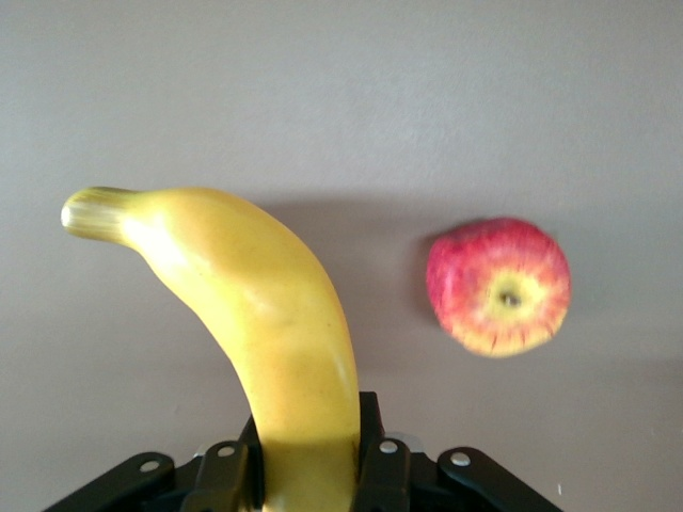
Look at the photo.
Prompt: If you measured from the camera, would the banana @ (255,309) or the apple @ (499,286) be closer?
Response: The banana.

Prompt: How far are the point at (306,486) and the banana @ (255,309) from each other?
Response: 6 centimeters.

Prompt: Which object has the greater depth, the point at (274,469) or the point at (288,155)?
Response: The point at (288,155).

